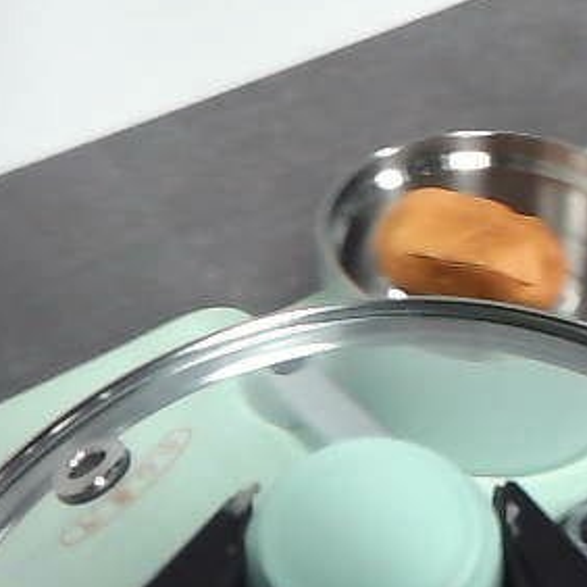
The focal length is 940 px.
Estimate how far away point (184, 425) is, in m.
0.189
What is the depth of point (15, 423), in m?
0.422
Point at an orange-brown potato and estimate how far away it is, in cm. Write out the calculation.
Pixel: (448, 242)
Opposite edges: (375, 234), (565, 257)
Span in pixels = sqrt((565 - 375)**2 + (257 - 234)**2) = 191 px
Actual span ~ 9.0 cm
Distance = focal length * actual span / span in pixels = 940 * 9.0 / 191 = 44.3 cm
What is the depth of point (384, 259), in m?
0.440
